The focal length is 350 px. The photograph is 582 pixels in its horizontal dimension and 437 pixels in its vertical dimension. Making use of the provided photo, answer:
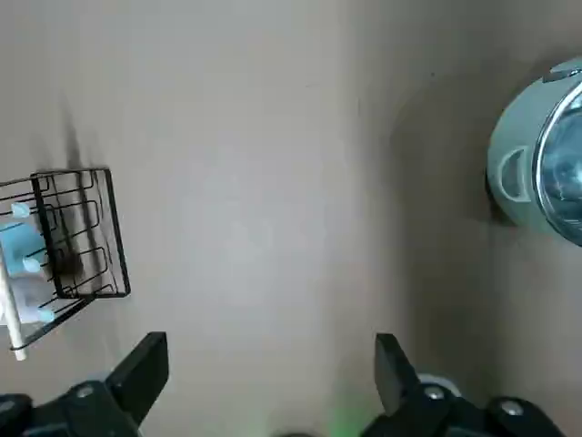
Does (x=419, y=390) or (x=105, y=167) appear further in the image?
(x=105, y=167)

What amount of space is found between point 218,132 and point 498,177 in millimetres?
407

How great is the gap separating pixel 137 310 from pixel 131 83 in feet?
1.283

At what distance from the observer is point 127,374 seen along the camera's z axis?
0.107 metres

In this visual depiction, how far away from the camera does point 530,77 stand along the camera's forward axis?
20.50 inches

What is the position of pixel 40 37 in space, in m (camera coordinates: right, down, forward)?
(-0.394, -0.290, 0.547)

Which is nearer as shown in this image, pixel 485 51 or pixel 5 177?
pixel 485 51

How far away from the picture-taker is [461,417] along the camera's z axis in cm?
9.1

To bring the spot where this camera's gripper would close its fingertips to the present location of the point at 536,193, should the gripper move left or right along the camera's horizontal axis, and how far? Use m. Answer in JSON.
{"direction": "right", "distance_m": 0.307}

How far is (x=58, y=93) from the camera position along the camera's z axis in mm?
564

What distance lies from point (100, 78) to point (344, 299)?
537 mm

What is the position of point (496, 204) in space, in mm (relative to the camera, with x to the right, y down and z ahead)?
(328, -31, 563)

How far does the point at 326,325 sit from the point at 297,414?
19.3 cm

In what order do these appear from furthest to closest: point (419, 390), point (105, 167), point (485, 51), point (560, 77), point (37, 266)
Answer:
point (105, 167)
point (485, 51)
point (37, 266)
point (560, 77)
point (419, 390)

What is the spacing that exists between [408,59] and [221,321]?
53.0cm

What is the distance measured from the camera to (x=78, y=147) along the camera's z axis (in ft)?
1.907

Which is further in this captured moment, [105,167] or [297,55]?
[105,167]

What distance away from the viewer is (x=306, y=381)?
648 millimetres

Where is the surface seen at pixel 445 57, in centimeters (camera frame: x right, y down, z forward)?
(22.7, -24.7, 52.2)

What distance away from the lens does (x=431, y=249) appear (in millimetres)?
585

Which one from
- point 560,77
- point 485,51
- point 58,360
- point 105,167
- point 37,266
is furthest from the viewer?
point 58,360

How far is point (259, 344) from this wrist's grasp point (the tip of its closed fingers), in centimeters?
51.4

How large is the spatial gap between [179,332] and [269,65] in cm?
48.6

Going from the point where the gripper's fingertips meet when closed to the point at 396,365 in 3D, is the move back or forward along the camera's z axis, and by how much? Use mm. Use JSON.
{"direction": "back", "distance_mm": 44}

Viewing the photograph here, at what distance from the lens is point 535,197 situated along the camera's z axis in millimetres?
431

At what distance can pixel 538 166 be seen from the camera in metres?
0.420

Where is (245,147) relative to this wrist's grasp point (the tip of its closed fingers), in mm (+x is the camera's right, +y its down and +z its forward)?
(-66, -173, 410)
